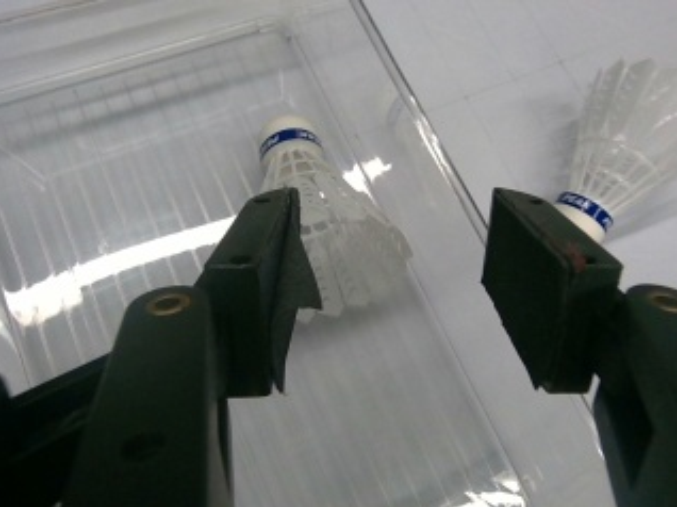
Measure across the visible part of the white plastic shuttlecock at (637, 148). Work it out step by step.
Real span ≈ 5.0 cm
Endpoints: (592, 88), (662, 182)
Span in pixels = sqrt((662 - 592)^2 + (182 - 88)^2) = 117 px
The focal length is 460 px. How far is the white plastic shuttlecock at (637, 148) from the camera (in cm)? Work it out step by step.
Distance from the camera = focal length * real span / span in pixels = 460 * 5.0 / 117 = 19.7 cm
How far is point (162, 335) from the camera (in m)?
0.07
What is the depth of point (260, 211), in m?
0.10
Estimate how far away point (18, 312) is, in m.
0.18
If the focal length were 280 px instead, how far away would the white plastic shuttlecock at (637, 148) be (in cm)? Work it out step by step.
Distance from the camera = focal length * real span / span in pixels = 280 * 5.0 / 117 = 12.0 cm
